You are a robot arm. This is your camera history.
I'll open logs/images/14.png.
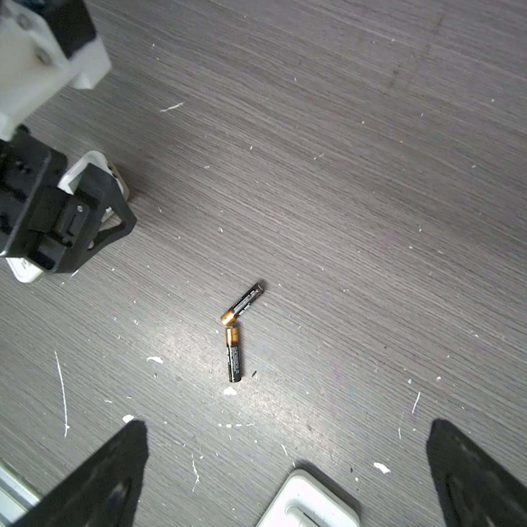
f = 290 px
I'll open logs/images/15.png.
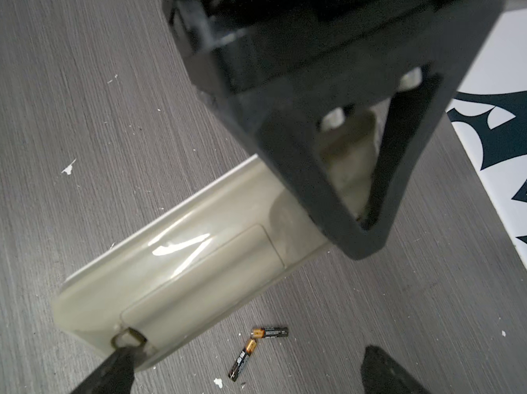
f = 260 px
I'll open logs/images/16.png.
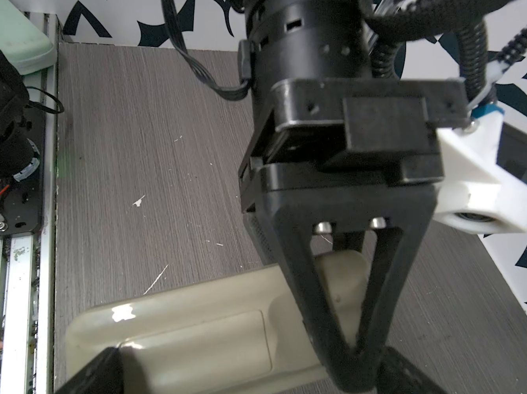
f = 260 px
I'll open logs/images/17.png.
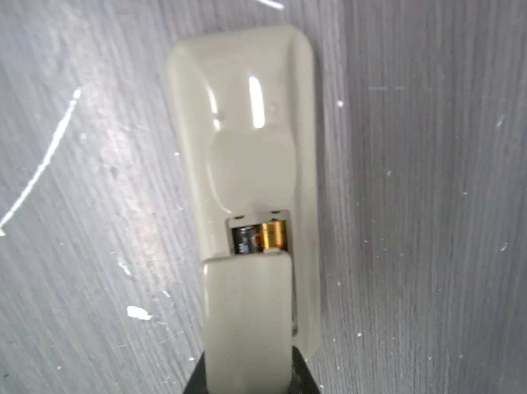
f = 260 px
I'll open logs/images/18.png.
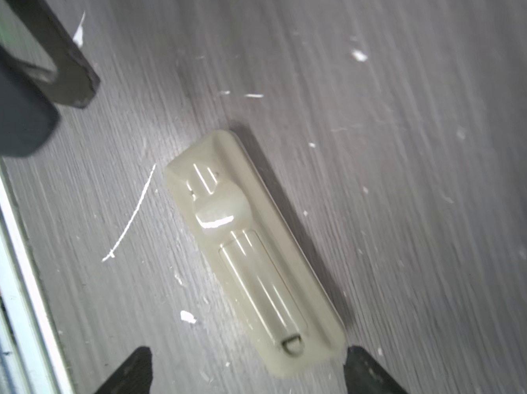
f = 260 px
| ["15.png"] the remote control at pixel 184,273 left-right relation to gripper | left |
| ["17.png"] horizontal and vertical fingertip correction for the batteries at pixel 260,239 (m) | right: 0.005 and up: 0.035 |
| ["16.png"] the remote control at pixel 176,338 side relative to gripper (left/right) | left |
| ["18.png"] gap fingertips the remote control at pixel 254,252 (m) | 0.054 |
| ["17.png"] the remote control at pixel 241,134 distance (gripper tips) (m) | 0.074 |
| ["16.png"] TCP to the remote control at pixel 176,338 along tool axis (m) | 0.005 |
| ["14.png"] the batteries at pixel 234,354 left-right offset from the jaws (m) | left: 0.044 |
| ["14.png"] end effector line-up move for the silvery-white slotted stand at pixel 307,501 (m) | right: 0.016 and down: 0.173 |
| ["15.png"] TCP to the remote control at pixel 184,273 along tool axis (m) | 0.010 |
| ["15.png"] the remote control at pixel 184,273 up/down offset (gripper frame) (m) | up: 0.028 |
